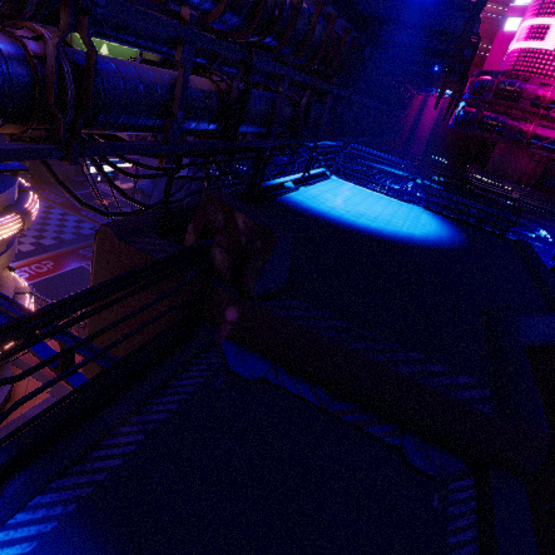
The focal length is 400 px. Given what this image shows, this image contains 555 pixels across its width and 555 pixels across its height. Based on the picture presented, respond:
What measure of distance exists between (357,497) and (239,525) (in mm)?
1113

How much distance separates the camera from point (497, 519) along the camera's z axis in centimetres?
371

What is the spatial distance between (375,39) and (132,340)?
17076 mm

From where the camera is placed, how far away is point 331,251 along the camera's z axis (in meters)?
7.22

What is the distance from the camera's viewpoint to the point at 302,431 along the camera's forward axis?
13.8ft

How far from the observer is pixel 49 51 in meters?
5.31

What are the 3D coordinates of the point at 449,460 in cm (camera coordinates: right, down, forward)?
(184, 193, 434)

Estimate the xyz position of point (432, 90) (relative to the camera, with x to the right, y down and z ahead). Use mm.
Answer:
(14613, -17535, 35850)

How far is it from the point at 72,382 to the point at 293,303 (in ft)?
8.60

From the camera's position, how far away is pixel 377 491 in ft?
12.5

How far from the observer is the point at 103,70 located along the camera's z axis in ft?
21.5

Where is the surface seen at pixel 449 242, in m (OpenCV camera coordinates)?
(4.41, -0.92, 10.04)

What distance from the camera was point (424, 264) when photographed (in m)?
7.92

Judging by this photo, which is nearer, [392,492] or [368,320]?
[392,492]

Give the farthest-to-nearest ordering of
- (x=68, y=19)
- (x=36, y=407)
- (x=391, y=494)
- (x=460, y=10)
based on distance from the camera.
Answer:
(x=36, y=407) > (x=460, y=10) > (x=68, y=19) > (x=391, y=494)

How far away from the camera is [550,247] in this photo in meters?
22.2

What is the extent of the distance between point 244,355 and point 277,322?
59 centimetres

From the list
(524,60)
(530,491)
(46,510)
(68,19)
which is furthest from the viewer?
(524,60)

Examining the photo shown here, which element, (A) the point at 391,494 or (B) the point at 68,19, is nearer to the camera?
(A) the point at 391,494

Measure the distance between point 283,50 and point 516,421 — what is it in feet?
39.2

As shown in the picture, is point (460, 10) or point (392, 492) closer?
point (392, 492)

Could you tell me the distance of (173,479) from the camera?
3.44 metres

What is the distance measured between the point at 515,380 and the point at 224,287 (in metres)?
3.64
